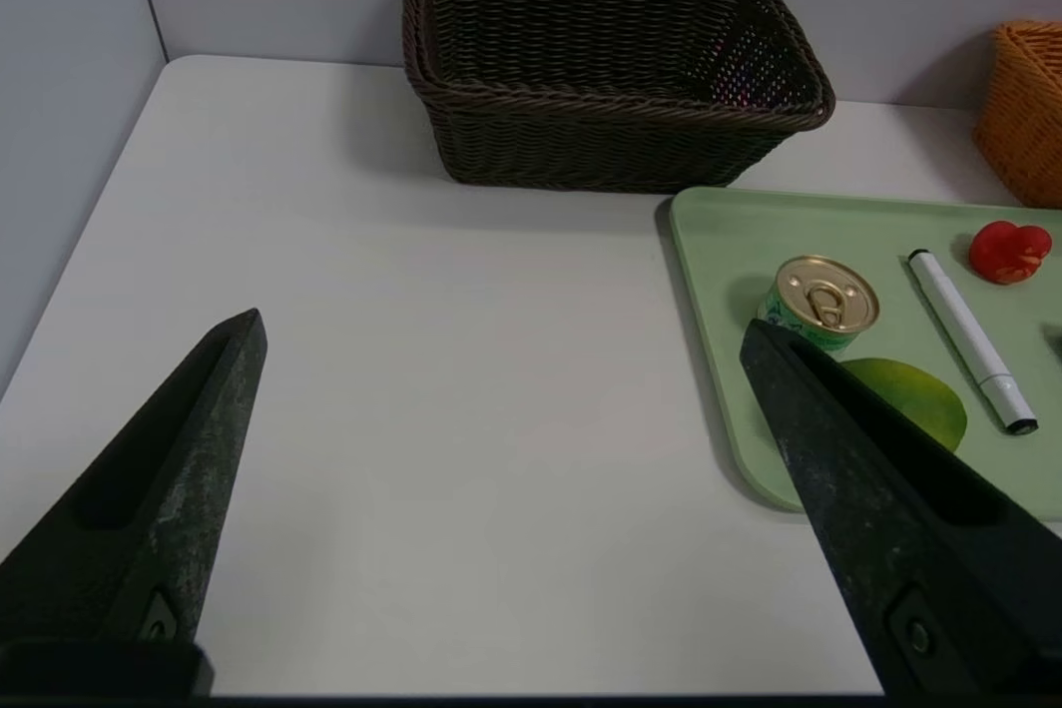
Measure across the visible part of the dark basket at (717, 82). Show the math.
Real size ≈ 28.4 cm
Edge pixels: (415, 90), (831, 90)
Size in the image = 831 − 415 = 416 px
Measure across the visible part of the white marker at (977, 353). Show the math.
Real size ≈ 14.5 cm
Edge pixels: (913, 252), (1027, 432)
Size in the image = √((1027 − 913)² + (432 − 252)²) = 213 px
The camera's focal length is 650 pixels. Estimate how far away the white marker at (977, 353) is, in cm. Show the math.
Depth = focal length × real size / size in the image = 650 × 14.5 / 213 = 44.2 cm
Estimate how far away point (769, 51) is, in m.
0.492
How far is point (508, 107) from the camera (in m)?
0.401
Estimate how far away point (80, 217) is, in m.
0.455
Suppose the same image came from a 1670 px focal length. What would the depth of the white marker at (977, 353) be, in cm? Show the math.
Depth = focal length × real size / size in the image = 1670 × 14.5 / 213 = 113.7 cm
